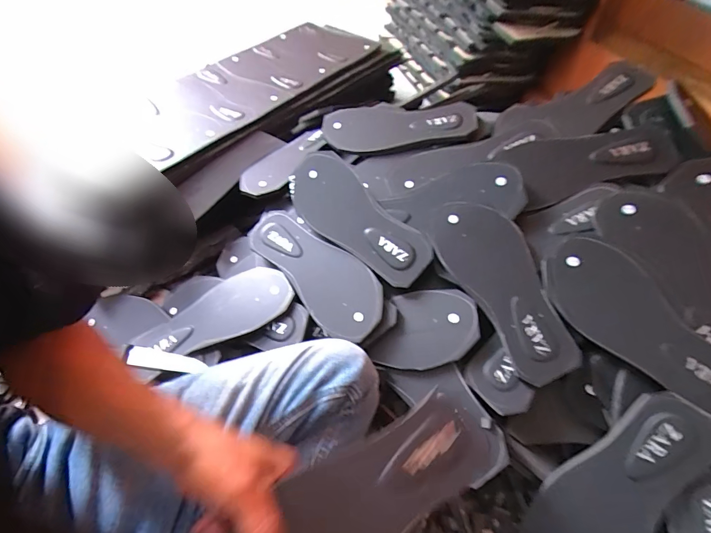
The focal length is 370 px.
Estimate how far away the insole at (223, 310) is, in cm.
54.6
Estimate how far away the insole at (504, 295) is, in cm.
47.2
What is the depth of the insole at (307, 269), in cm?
54.1
